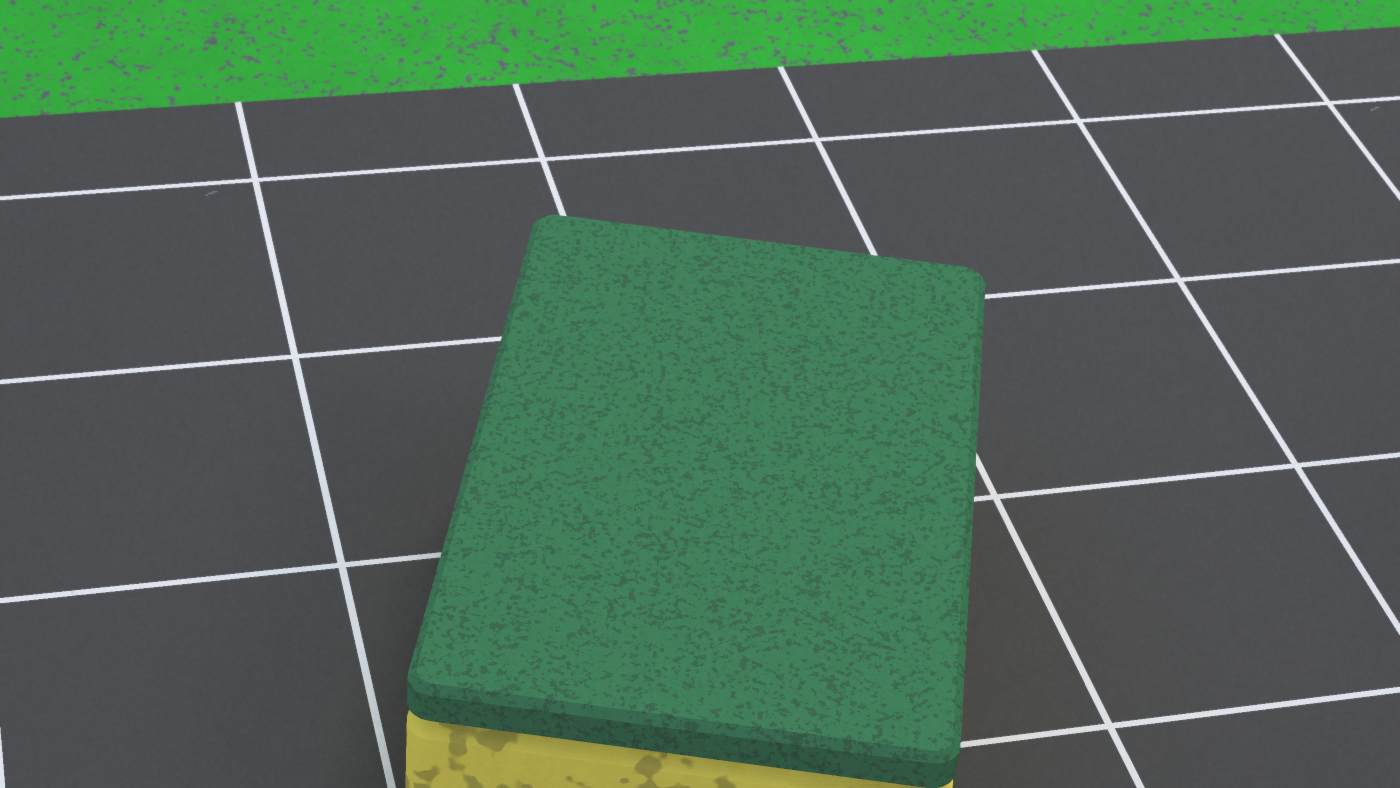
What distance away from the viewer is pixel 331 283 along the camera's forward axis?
452 millimetres

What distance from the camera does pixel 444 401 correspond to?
1.412ft

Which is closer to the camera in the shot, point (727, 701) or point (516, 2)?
point (727, 701)

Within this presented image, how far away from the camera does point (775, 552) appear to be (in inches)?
13.75

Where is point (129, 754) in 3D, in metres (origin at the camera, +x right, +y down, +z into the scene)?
(-0.073, 0.046, 0.368)

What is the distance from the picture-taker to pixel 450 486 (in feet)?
1.36

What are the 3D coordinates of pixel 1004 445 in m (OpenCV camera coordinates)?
(0.046, 0.008, 0.433)

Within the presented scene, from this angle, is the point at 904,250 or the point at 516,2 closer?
the point at 904,250

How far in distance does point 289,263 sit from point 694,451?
0.379ft

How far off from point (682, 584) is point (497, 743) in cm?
3.0

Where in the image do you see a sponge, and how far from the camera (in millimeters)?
[709, 523], 353 millimeters

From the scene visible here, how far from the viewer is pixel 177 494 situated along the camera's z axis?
409 mm

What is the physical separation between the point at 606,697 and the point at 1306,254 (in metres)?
0.20

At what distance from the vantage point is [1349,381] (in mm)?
452

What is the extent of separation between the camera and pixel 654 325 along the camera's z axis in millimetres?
384

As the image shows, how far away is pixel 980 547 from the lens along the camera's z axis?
41.4 cm

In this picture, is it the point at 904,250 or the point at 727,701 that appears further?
the point at 904,250

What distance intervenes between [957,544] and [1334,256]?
153 mm
